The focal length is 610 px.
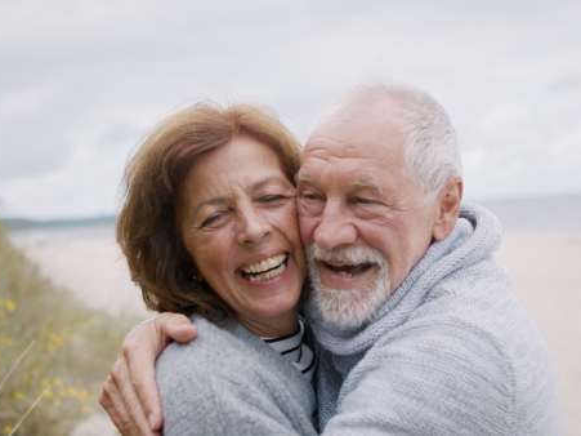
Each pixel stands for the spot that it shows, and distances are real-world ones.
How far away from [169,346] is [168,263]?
46 centimetres

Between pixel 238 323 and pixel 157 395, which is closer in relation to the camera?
pixel 157 395

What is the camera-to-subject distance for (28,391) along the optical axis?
186 inches

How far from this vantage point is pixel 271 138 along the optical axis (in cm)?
258

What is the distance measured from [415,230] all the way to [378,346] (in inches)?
21.0

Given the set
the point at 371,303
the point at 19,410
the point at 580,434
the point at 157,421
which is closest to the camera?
the point at 157,421

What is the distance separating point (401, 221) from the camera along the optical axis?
237 cm

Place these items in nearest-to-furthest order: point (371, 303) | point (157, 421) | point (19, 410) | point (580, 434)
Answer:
point (157, 421)
point (371, 303)
point (19, 410)
point (580, 434)

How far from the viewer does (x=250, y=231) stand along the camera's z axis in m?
2.39

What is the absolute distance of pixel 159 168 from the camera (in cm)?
242

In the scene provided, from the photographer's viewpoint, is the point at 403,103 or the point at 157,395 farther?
the point at 403,103

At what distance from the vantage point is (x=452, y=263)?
7.23 feet

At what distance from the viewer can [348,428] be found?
1.73 m

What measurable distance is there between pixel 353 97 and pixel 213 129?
58 centimetres

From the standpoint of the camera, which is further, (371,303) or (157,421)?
(371,303)

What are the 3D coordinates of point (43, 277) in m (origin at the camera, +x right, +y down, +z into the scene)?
(-3.95, 0.96, 9.87)

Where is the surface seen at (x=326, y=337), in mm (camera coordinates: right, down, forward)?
(146, 481, 2443)

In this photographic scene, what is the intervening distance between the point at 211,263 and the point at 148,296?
424mm

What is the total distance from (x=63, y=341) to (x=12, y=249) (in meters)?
4.21

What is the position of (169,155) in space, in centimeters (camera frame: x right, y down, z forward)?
(-47, -24, 239)

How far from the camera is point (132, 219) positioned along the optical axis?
8.42 feet

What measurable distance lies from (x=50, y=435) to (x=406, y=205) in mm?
3613

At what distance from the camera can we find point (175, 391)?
6.36ft
